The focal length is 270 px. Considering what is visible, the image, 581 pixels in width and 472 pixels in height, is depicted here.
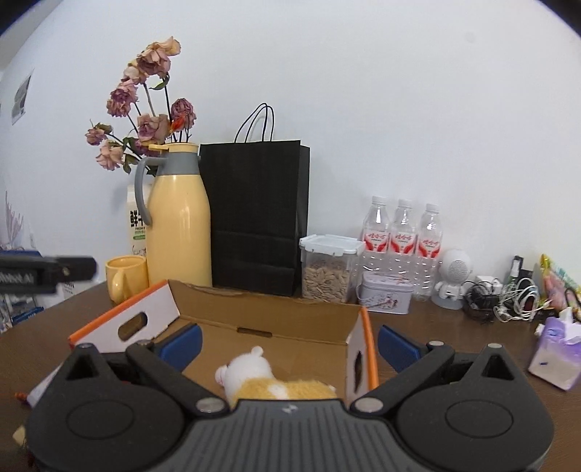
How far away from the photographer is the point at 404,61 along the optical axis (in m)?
0.483

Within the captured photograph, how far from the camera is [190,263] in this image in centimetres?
49.3

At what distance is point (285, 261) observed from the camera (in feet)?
1.848

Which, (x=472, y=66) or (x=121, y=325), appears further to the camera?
(x=472, y=66)

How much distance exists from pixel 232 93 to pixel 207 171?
24.7 centimetres

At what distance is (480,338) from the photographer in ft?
1.343

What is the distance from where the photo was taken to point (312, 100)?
1.873 ft

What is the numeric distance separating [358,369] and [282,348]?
0.135 meters

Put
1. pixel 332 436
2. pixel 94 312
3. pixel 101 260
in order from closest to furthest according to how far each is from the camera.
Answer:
pixel 332 436
pixel 94 312
pixel 101 260

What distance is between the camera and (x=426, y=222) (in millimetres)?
553

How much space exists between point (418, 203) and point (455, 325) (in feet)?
0.942

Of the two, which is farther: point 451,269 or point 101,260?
point 101,260

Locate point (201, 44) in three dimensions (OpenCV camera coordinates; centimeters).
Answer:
(-27.1, -65.7, 58.3)

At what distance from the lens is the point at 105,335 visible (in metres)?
0.275

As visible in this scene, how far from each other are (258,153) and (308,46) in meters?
0.344

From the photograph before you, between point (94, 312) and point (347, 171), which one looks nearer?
point (94, 312)

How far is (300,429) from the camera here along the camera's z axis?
0.048 meters

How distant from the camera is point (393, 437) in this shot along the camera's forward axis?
0.045 m

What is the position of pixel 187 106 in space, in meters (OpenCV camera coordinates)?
(-0.218, -0.328, 0.469)

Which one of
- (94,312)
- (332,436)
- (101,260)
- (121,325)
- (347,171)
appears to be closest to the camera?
(332,436)

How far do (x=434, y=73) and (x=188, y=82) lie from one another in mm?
676

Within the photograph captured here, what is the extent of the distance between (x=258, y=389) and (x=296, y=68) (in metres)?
0.689

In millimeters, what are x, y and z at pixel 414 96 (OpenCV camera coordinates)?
(293, -395, 507)
